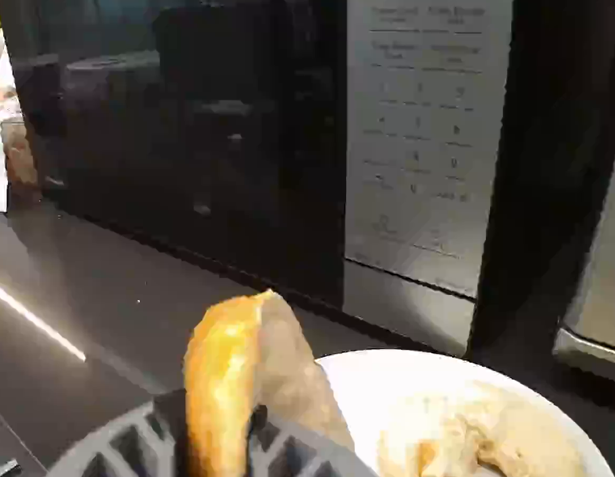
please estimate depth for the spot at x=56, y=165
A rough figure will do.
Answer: around 532 mm
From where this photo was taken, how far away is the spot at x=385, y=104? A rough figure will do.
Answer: around 281 mm
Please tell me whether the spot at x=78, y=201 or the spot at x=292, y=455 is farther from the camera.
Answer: the spot at x=78, y=201
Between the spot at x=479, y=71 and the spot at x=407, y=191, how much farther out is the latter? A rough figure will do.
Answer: around 46 mm
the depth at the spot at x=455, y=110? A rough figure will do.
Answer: around 260 mm
